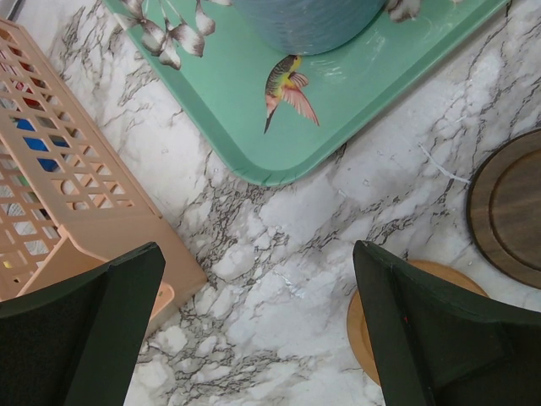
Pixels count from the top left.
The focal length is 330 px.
(1) You're trying to reach the hummingbird located at x=284, y=85. Move left or right?
Solution: right
(2) Estimate how much forward motion is left before the fingertips draw level with the hummingbird located at x=284, y=85. (in cm) Digits only.
Solution: 13
(3) The green tray located at x=357, y=78 — how far ahead of the fingertips along the approach axis? (in cm) Digits only.
Solution: 12
(4) Project the fingertip-to-blue mug located at x=299, y=27 vector onto the approach axis: how long is it? (in cm) Digits only.
Solution: 11
